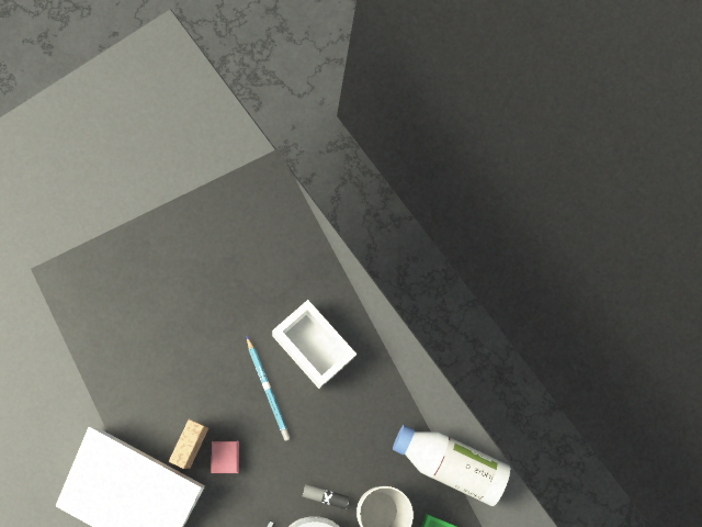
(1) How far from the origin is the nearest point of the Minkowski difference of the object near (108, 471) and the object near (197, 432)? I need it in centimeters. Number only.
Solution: 0.8
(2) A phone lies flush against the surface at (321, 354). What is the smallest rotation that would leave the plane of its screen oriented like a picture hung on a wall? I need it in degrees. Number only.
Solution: 90
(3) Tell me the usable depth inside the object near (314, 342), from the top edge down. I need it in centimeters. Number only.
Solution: 3.9
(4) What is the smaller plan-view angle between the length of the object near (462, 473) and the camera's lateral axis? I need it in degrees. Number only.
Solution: 24
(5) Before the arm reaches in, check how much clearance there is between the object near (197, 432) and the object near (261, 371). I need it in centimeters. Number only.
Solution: 7.4
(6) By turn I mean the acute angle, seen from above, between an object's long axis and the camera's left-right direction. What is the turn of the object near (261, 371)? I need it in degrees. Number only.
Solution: 67
